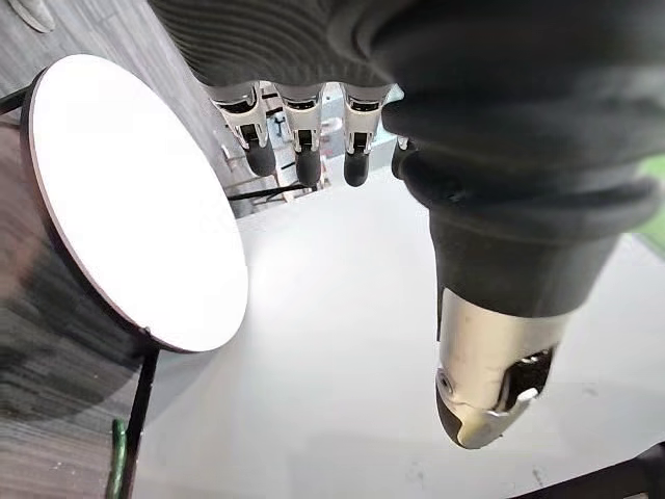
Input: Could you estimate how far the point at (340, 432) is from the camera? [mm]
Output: 672 mm.
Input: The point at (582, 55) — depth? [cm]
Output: 4.8 cm.
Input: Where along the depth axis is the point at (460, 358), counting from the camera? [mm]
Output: 85 mm.
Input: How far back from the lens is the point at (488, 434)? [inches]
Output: 3.9 in.
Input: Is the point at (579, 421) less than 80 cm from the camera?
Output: Yes.
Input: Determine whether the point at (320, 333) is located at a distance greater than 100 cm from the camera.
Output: No.
